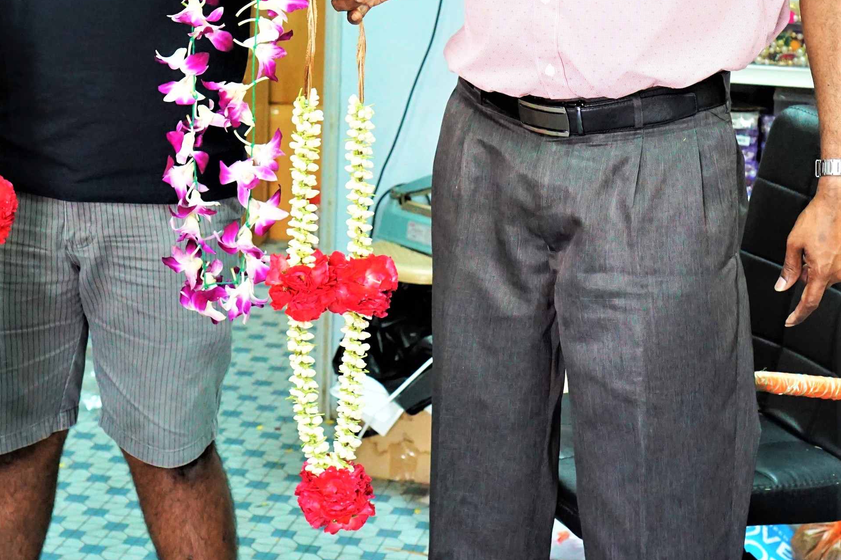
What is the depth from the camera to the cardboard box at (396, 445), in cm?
327.5
